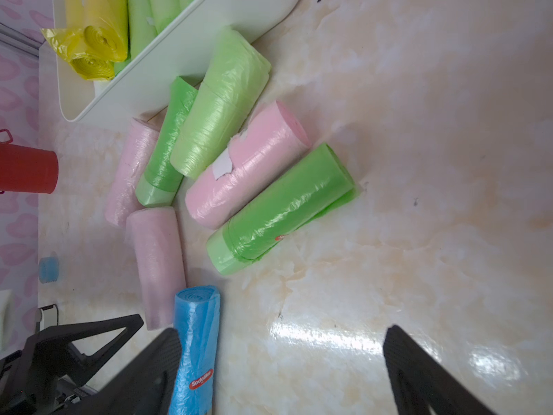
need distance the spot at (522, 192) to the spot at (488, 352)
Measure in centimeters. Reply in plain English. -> The straight-line distance between the spot at (522, 192) and the spot at (488, 352) is 10.2 centimeters.
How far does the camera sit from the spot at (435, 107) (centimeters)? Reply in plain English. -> The range from the camera to the spot at (435, 107) is 17.5 centimeters.
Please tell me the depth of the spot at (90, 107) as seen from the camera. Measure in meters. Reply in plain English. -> From the lens, the spot at (90, 107) is about 0.282 meters away.
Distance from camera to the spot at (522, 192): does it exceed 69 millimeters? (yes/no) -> Yes.
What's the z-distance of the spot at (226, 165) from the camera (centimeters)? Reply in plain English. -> From where the picture was taken, the spot at (226, 165) is about 21.1 centimeters away.
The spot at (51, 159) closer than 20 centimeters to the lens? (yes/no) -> No.
